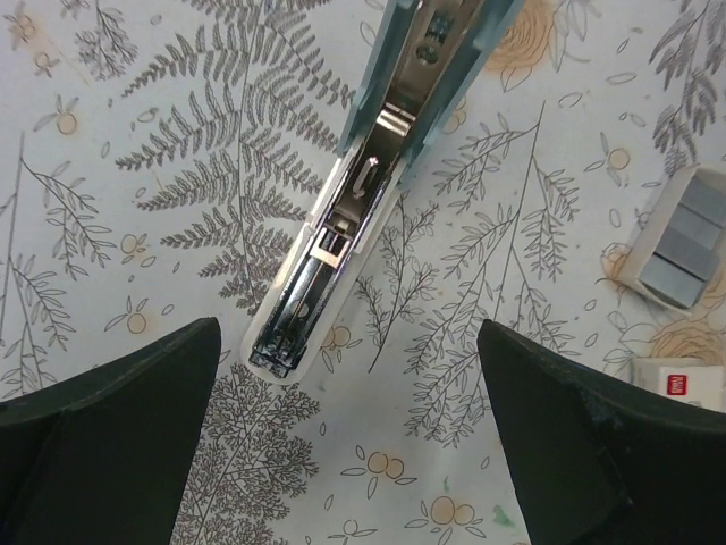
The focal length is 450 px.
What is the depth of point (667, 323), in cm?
19.6
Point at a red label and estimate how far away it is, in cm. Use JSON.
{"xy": [676, 380], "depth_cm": 17.9}
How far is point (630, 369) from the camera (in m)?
0.196
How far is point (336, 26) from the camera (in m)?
0.186
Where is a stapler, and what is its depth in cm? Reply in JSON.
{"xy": [435, 44], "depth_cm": 11.4}
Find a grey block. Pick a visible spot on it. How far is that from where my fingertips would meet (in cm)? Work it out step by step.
Where the fingertips would meet: at (350, 330), depth ≈ 14.9 cm
Grey block: at (676, 249), depth ≈ 18.3 cm
Forward = object depth - fingertip depth = 18.3 - 14.9 = 3.4 cm
Right of the fingertips ≈ 13.6 cm
Down from the fingertips ≈ -2.9 cm
Straight-line distance = √(forward² + right² + down²) = √(3.4² + 13.6² + (-2.9)²) = 14.3 cm
